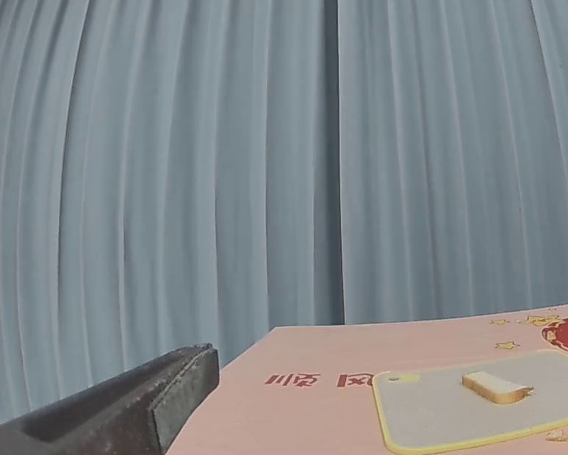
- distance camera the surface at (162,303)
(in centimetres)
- The depth is 148.2 cm.
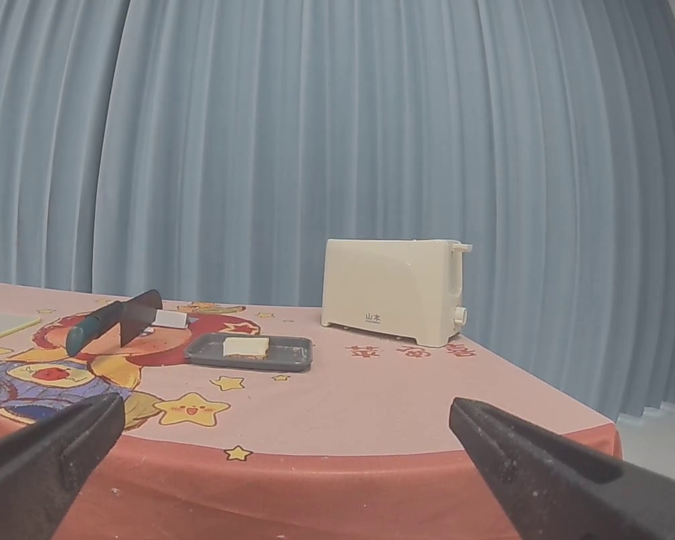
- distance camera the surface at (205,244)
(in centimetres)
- The depth is 124.1 cm.
